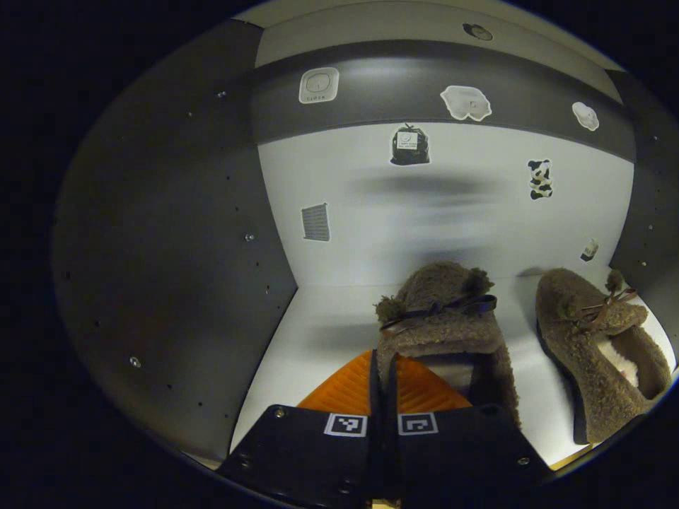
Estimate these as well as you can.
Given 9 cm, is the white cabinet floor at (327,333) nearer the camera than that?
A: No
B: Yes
A

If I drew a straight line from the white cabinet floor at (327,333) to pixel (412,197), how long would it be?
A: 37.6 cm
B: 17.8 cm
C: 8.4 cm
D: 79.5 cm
B

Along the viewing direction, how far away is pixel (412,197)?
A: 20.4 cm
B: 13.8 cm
A

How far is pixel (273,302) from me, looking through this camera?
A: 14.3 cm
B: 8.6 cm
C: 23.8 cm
C

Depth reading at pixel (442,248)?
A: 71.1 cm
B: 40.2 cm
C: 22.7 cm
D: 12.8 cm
C

